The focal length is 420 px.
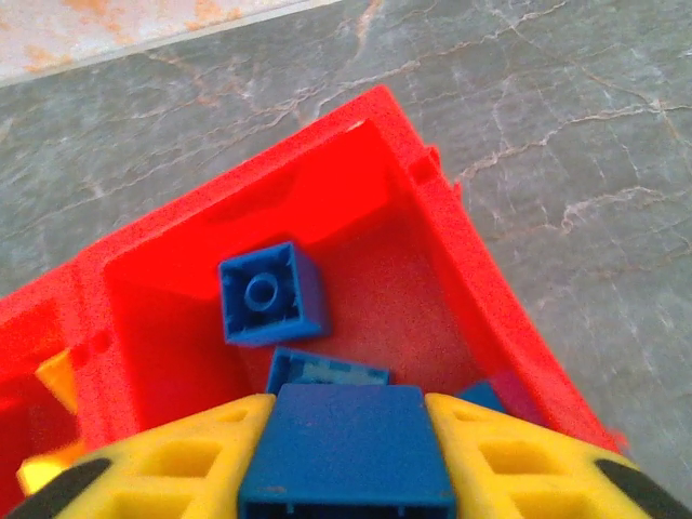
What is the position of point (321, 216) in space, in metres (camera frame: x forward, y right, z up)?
(0.168, -0.011, 0.016)

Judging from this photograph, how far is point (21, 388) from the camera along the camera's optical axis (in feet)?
0.62

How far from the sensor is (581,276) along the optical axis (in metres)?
0.18

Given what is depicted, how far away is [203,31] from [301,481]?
0.30 m

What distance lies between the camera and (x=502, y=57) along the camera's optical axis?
21.5 centimetres

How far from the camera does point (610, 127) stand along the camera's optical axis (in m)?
0.19

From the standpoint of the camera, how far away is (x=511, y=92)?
20.8 centimetres

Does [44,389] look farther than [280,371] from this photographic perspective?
Yes

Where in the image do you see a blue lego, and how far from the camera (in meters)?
(346, 455), 0.069 meters

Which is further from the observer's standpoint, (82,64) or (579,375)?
(82,64)

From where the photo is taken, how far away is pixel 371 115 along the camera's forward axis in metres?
0.13

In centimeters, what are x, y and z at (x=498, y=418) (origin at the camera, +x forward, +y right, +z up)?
(7.8, 2.8, -3.0)

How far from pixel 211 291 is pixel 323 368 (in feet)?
0.20

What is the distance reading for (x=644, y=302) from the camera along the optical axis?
0.17 metres

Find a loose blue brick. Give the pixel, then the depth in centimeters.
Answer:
[271, 295], 16.9 centimeters

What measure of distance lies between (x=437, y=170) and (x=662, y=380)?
4.86 inches

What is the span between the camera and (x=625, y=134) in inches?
7.41

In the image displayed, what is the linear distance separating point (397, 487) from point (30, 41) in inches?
15.31

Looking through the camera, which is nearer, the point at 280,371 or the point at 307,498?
the point at 307,498
